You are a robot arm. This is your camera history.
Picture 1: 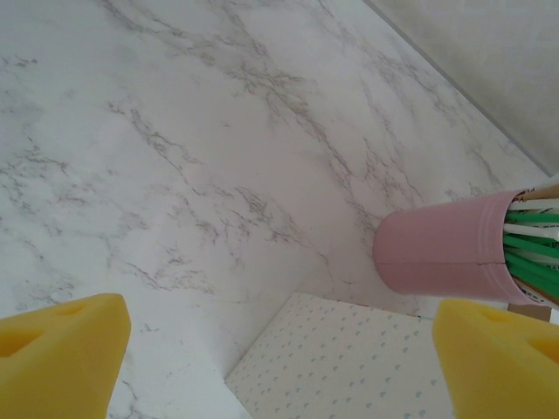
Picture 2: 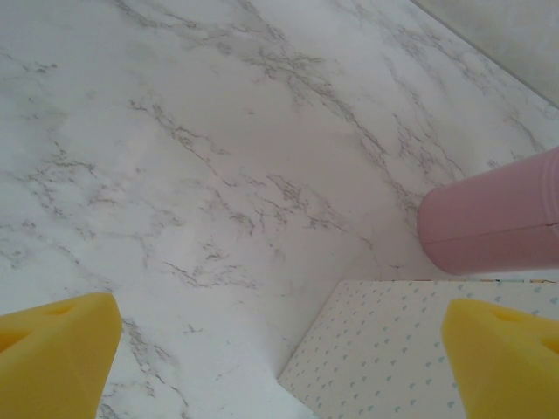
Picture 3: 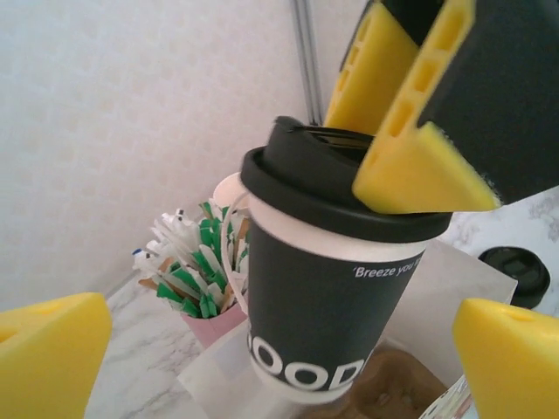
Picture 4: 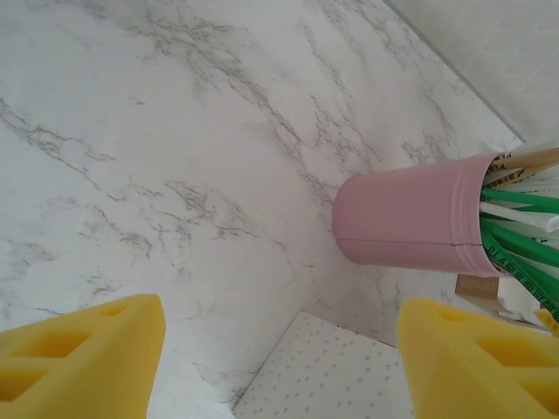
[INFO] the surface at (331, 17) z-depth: 0.388 m.
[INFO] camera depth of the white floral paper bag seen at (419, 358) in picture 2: 0.192 m.
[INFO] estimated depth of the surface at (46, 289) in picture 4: 0.230 m.
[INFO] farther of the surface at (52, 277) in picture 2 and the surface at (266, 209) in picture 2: The surface at (266, 209) in picture 2.
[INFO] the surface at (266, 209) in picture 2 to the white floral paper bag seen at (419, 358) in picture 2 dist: 0.182 m.
